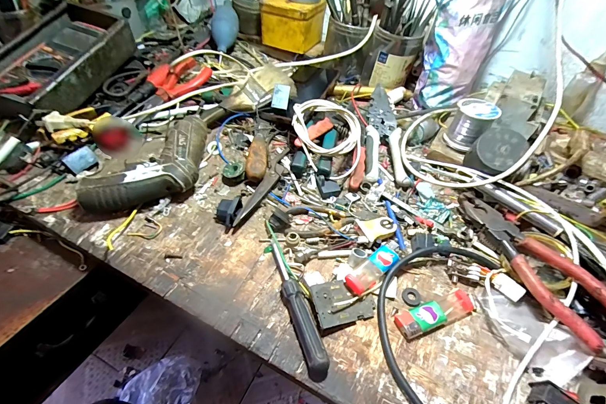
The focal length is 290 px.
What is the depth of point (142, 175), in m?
0.342
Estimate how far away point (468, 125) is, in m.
0.387
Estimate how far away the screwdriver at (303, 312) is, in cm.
28.8
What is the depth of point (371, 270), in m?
0.307
